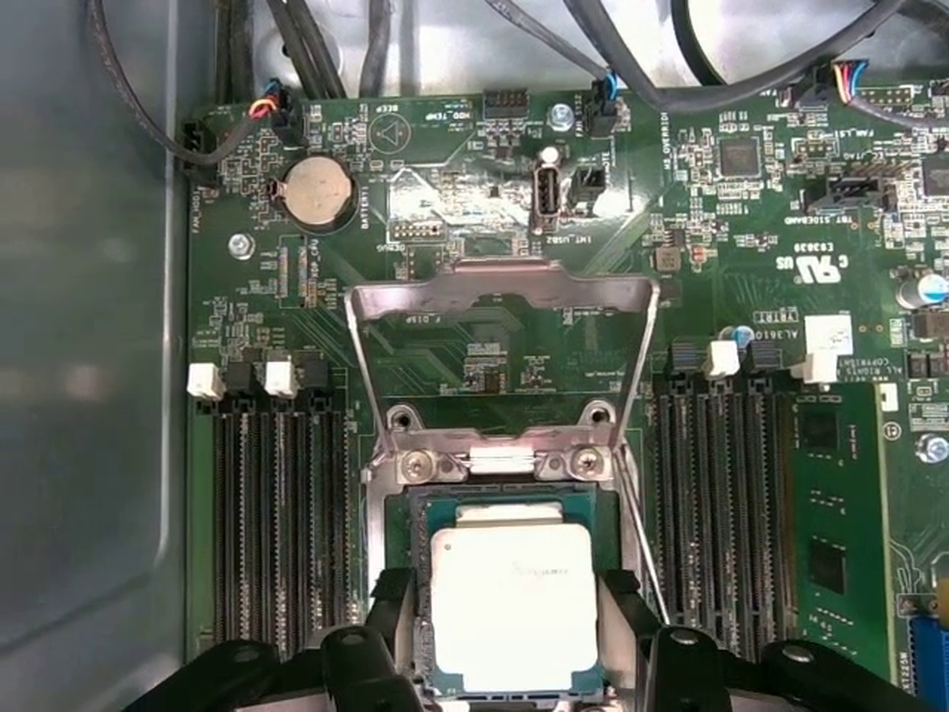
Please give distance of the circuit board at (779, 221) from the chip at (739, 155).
~0.9 inches
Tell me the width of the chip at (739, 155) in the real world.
~0.5 inches
